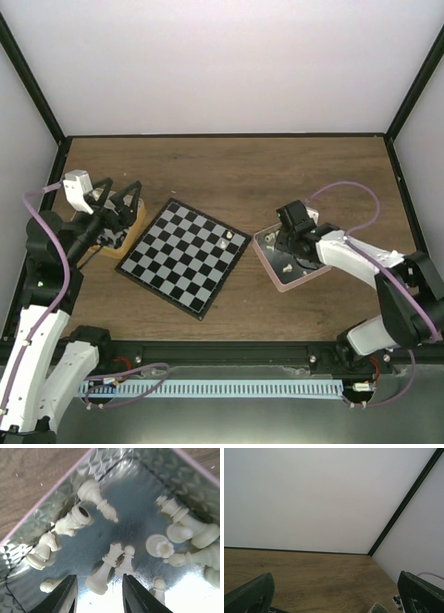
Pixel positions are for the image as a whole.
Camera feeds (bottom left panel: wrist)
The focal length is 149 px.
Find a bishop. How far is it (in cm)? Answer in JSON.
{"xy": [96, 498], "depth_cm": 11.4}
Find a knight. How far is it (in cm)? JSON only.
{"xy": [44, 549], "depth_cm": 12.7}
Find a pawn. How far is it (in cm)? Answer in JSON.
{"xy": [127, 561], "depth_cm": 11.5}
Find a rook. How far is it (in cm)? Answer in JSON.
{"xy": [160, 546], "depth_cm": 9.4}
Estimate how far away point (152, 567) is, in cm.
12.0
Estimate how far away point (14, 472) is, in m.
0.15
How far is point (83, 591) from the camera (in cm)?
13.1
